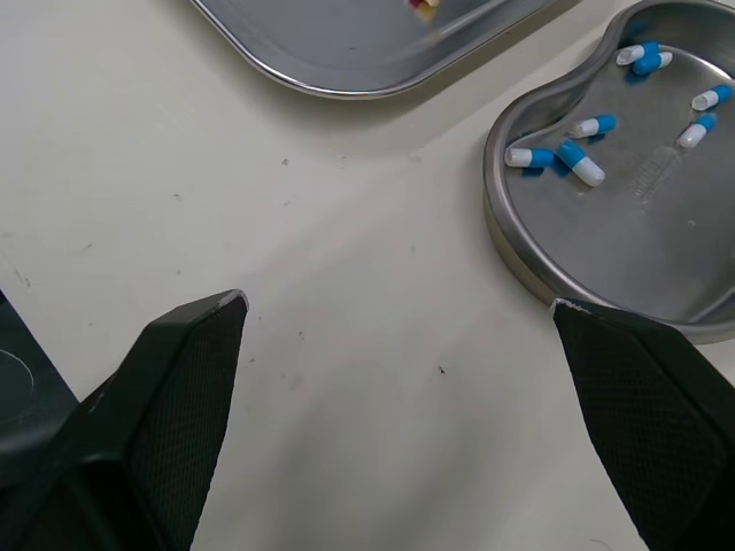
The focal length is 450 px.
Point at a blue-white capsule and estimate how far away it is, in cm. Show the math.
Pixel: (570, 152)
Opposite edges: (561, 144), (600, 183)
Size in pixels = √((600 - 561)² + (183 - 144)²) = 55 px
Actual size ≈ 2.3 cm
Depth = focal length × actual size / size in pixels = 450 × 2.3 / 55 = 18.8 cm
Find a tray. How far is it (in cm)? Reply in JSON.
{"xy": [641, 243], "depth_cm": 18.1}
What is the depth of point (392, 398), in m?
0.150
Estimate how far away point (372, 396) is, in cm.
14.9
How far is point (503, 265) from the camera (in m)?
0.171
